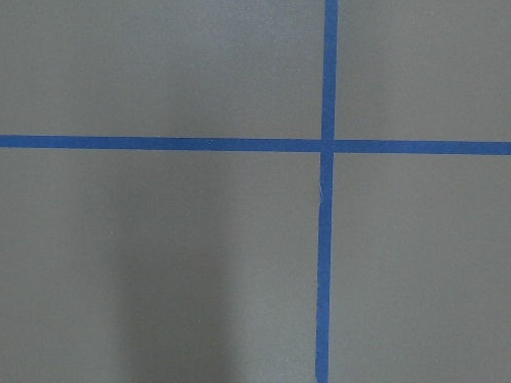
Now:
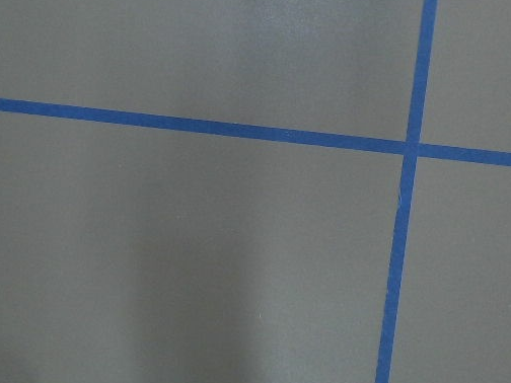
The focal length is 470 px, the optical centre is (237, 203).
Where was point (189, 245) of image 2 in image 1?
[124, 258]
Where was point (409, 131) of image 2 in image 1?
[323, 129]
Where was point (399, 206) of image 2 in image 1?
[322, 201]
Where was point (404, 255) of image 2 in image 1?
[330, 249]
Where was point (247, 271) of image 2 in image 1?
[182, 278]
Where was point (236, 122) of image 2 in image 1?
[159, 135]
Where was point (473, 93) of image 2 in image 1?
[381, 87]
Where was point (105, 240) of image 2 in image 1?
[43, 261]
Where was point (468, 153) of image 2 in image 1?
[382, 145]
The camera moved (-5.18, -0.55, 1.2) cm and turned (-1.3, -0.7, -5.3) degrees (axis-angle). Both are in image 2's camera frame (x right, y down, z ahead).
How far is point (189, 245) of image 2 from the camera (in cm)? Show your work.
Same point in image 1: (124, 258)
Lens distortion: small
Corrected for the turn = (124, 258) rotated by (1.3, 0.7, 5.3) degrees = (126, 237)
Parallax in x = 126 − 189 = -63 px
Pixels from centre = 126 − 237 = -111 px
Depth = (focal length × move right − pixels from centre × move ahead) ÷ parallax = (470 × (-5.18) − (-111) × 1.2) ÷ (-63) = (-2434.6 − (-133.2)) ÷ (-63) = -2301.4 ÷ (-63) = 36.5 cm
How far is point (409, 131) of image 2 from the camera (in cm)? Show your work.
Same point in image 1: (323, 129)
Lens distortion: small
Corrected for the turn = (323, 129) rotated by (1.3, 0.7, 5.3) degrees = (336, 126)
Parallax in x = 336 − 409 = -73 px
Pixels from centre = 336 − 237 = 99 px
Depth = (focal length × move right − pixels from centre × move ahead) ÷ parallax = (470 × (-5.18) − 99 × 1.2) ÷ (-73) = (-2434.6 − 118.8) ÷ (-73) = -2553.4 ÷ (-73) = 35.0 cm
